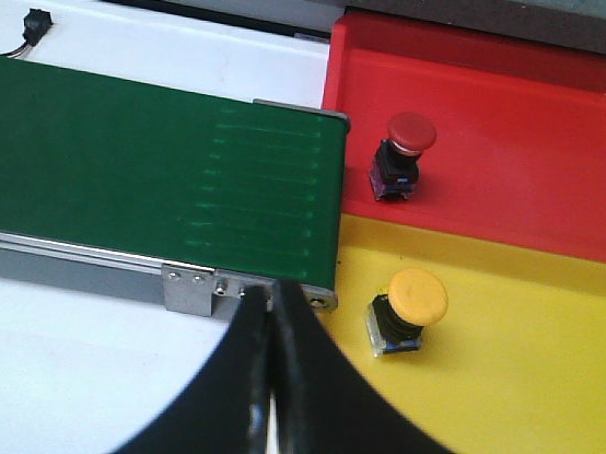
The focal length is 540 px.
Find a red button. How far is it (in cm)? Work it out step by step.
Position in the image: (412, 131)
Edge pixels: (388, 131), (435, 131)
Span in the image = 435 - 388 = 47 px
Actual span ~ 3.6 cm
Depth = focal length * actual span / span in the image = 540 * 3.6 / 47 = 41.4 cm
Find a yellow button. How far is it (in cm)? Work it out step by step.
Position in the image: (418, 295)
Edge pixels: (388, 297), (446, 297)
Span in the image = 446 - 388 = 58 px
Actual span ~ 3.7 cm
Depth = focal length * actual span / span in the image = 540 * 3.7 / 58 = 34.4 cm
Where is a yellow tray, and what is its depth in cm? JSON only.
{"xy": [517, 372], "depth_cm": 38.8}
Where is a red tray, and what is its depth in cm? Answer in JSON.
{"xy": [522, 169], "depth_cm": 50.2}
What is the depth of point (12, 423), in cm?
33.7
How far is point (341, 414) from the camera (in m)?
0.068
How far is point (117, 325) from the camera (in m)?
0.381
